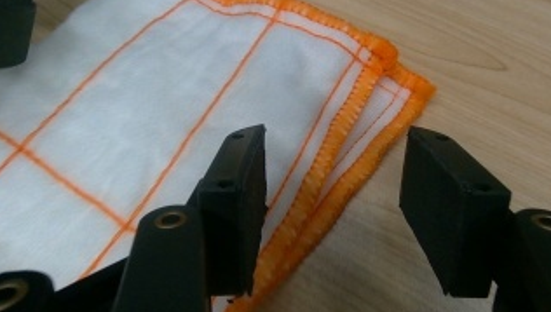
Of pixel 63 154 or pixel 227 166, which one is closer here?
pixel 227 166

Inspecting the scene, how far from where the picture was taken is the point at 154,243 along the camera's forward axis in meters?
0.063

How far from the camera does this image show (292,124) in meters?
0.127

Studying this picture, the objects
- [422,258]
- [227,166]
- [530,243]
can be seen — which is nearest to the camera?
[530,243]

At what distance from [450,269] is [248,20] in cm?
11.3

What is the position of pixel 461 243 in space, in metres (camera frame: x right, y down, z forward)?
(0.034, 0.016, 0.068)

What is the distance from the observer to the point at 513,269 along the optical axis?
61 millimetres

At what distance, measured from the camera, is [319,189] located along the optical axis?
12.0 centimetres

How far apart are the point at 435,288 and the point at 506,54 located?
3.89 inches

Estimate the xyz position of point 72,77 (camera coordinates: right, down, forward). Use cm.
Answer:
(-7.2, -2.8, 13.7)

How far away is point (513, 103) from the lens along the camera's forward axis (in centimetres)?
13.4

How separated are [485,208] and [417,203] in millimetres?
21

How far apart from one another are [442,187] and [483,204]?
0.010 metres

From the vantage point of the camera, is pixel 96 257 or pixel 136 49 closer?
pixel 96 257

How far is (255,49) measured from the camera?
13.7 cm

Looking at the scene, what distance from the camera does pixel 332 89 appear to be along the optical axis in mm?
130

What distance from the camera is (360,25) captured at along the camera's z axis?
0.157 meters

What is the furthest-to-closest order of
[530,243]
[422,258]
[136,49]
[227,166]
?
[136,49]
[422,258]
[227,166]
[530,243]

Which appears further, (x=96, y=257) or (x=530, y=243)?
(x=96, y=257)

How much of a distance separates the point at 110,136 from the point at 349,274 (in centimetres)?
8.7

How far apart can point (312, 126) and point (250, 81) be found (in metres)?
0.027

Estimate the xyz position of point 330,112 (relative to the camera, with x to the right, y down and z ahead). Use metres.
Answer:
(0.019, -0.015, 0.128)

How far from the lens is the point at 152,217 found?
0.070m
